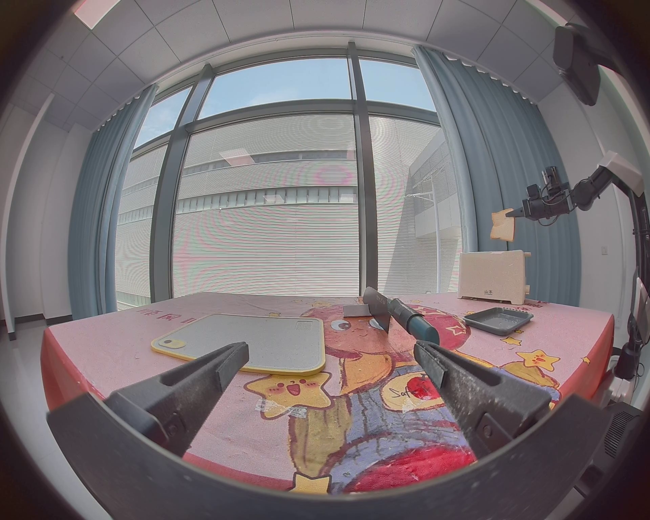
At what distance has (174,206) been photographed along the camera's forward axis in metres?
0.930

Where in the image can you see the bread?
[502,224]

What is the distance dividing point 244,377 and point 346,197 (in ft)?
3.021

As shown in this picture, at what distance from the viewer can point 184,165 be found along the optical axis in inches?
37.28

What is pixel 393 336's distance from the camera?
0.226 m

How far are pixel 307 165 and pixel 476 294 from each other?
3.165 feet

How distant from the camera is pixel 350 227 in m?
0.920

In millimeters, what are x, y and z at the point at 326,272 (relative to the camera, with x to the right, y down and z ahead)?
(11, 64, 924)

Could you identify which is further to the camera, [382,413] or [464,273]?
[464,273]

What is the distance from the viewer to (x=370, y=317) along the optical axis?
31.5 cm

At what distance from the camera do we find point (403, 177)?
3.012ft

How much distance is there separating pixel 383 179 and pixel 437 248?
50.6cm

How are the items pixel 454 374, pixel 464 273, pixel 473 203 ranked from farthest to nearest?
pixel 473 203 → pixel 464 273 → pixel 454 374

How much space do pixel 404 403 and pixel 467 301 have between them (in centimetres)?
41.7

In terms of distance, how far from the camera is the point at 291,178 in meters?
0.926

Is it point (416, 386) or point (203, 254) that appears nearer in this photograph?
point (416, 386)

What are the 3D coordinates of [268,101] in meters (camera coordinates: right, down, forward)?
(-0.388, -1.091, 0.933)

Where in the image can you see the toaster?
(493, 276)

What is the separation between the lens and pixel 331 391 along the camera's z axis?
0.397 feet
